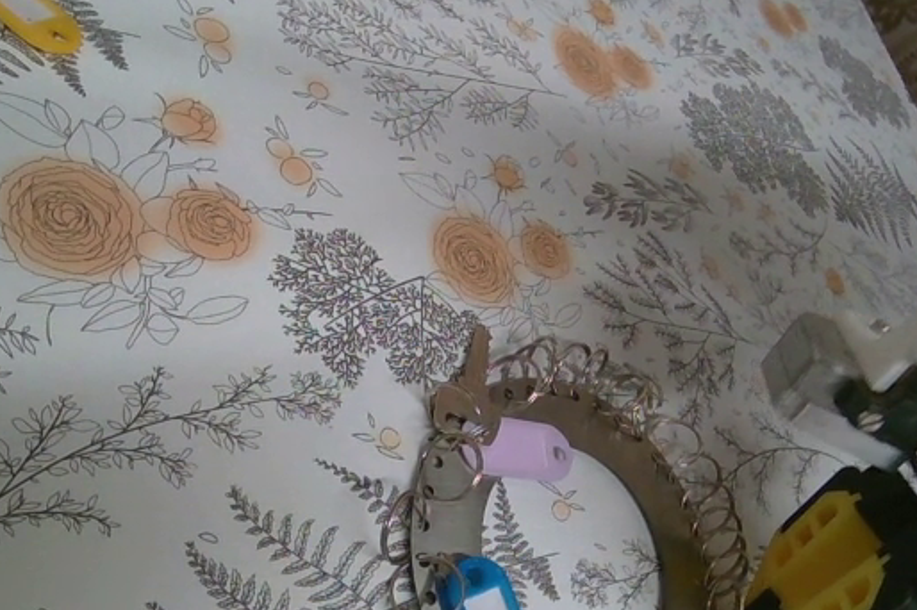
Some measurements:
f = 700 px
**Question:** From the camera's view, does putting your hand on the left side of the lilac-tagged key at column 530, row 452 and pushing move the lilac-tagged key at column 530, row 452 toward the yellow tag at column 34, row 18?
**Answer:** no

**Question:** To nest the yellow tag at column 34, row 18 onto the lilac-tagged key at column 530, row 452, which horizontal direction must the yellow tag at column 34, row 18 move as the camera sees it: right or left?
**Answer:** right

